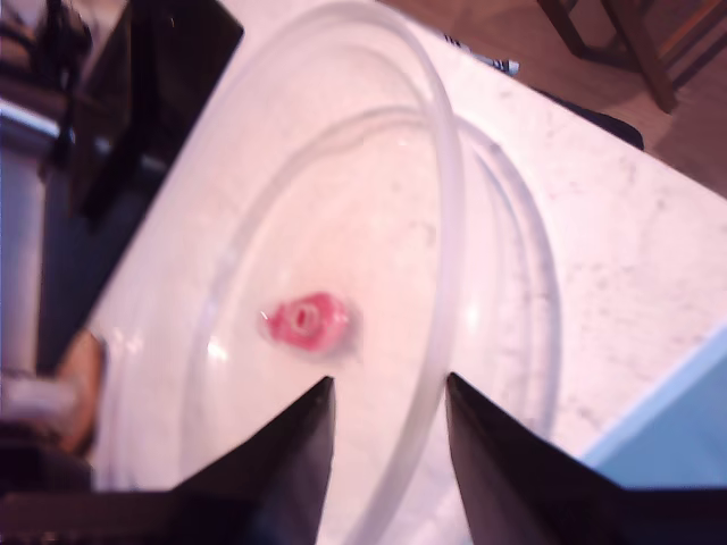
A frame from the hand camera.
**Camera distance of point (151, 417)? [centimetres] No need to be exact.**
I'd say 41 centimetres.

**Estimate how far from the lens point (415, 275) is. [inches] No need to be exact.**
I'd estimate 9 inches.

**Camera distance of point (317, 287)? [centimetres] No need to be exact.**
I'd estimate 29 centimetres.

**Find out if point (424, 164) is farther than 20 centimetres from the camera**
Yep

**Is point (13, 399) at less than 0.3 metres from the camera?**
Nope

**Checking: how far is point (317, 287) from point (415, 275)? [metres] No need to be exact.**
~0.08 metres

